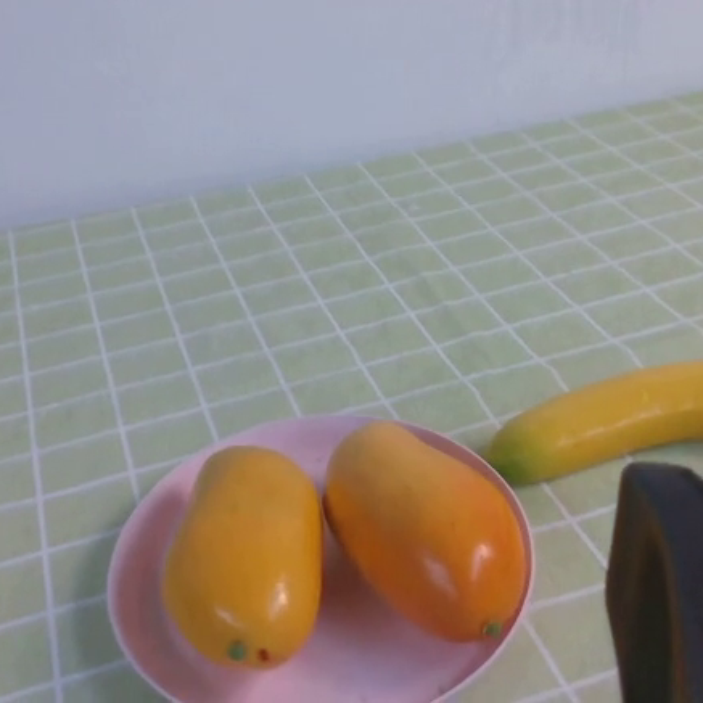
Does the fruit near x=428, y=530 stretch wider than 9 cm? no
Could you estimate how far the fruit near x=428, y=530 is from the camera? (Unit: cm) 38.8 cm
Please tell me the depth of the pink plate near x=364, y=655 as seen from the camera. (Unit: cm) 40.7 cm
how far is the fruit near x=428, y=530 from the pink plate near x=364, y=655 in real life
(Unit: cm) 6.4 cm
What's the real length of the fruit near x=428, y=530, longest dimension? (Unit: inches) 4.0 in
